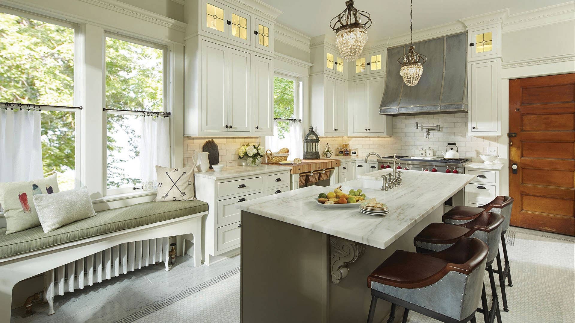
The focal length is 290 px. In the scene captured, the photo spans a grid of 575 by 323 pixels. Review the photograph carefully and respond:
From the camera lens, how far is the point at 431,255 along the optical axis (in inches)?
69.7

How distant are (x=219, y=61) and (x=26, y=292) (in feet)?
9.63

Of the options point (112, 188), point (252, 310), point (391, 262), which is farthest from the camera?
point (112, 188)

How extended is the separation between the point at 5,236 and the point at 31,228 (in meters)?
0.18

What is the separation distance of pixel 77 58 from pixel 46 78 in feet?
1.11

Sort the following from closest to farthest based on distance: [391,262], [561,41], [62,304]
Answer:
[391,262], [62,304], [561,41]

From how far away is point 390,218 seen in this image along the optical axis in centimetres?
167

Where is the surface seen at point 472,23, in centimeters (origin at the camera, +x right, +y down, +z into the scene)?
(287, -215, 455)

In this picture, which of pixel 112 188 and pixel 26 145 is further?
pixel 112 188

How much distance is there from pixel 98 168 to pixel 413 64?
11.6 feet

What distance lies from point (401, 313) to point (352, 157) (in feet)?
13.0

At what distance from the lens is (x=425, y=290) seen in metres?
1.39

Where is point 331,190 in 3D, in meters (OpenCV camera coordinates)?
(0.38, 0.25, 2.51)

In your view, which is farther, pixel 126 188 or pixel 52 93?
pixel 126 188

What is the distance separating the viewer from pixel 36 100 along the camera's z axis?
260 cm

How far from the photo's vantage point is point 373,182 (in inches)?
103

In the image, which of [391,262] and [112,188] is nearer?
[391,262]

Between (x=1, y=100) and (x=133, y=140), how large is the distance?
3.59 ft

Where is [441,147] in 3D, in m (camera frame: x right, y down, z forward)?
(2.78, -0.25, 5.30)

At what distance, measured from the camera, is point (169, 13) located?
3482 millimetres

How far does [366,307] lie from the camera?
1987 millimetres

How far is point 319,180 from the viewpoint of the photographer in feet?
16.5

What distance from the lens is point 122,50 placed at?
10.4ft
